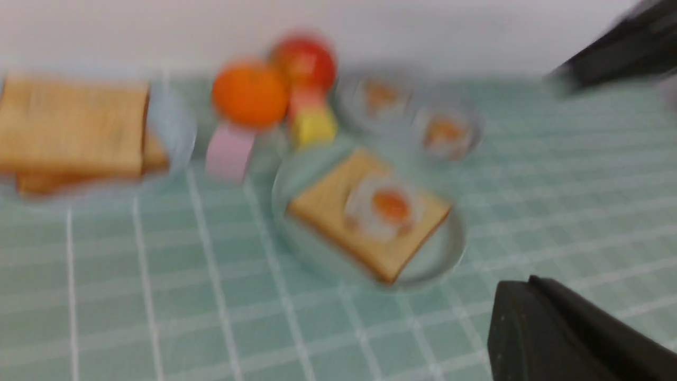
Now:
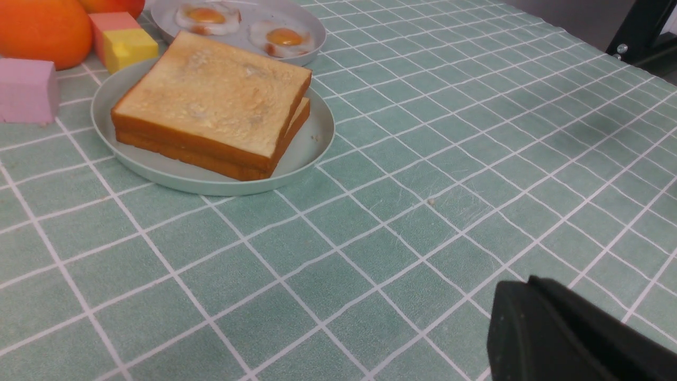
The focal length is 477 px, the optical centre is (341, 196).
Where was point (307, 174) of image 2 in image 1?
[427, 282]
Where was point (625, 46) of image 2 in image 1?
out of view
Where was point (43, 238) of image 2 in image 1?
[218, 295]
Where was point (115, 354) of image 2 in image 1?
out of view
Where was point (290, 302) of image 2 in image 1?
out of view
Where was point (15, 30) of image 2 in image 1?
[233, 99]
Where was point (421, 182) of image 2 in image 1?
hidden
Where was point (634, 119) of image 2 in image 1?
out of view
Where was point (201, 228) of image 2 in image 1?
[330, 317]
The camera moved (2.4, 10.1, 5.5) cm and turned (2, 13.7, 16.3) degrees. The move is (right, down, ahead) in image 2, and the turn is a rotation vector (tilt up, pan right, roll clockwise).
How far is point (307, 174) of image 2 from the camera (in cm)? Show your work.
Same point in image 1: (427, 282)
Lens distortion: small
With the camera's turn undone = (427, 282) rotated by (-2, -13.7, -16.3) degrees = (336, 286)
Shift in y = 286 − 174 = 112 px
Pixels from centre = 286 − 196 = 90 px
Depth = (focal length × move down − pixels from centre × move ahead) / shift = (477 × 10.1 − 90 × 5.5) / 112 = (4817.7 − 495) / 112 = 4322.7 / 112 = 38.6 cm
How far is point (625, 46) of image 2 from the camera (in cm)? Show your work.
Same point in image 1: out of view, so can't triangulate
Estimated depth ≈ 87.8 cm
